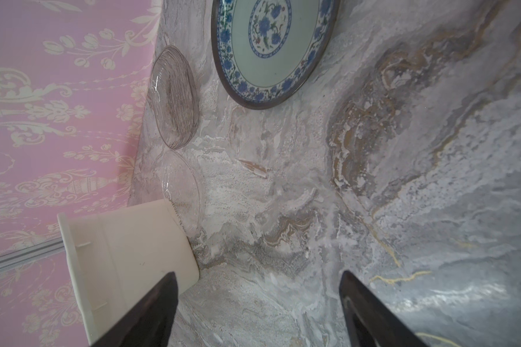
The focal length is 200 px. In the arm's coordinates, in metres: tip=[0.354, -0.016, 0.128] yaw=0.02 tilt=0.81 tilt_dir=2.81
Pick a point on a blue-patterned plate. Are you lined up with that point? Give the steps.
Blue-patterned plate: at (269, 37)
Going straight down, the gripper lands at: (345, 209)
Error right in the picture ≈ -0.084 m
Error up in the picture ≈ 0.149 m
Picture right, in the arm's axes = (cos(yaw), sin(yaw)) = (cos(0.02), sin(0.02)) = (1.000, 0.020)
Picture up, in the arm's axes = (-sin(yaw), cos(yaw)) = (-0.020, 1.000)
Move = error right · picture right + error up · picture up = -0.084 · (1.000, 0.020) + 0.149 · (-0.020, 1.000) = (-0.087, 0.147) m
Target = tip + move = (0.354, -0.016) + (-0.087, 0.147) = (0.267, 0.131) m
Distance to move = √((-0.087)² + 0.147²) = 0.171 m
Lined up (within 0.02 m)? 0.171 ≥ 0.02, so no
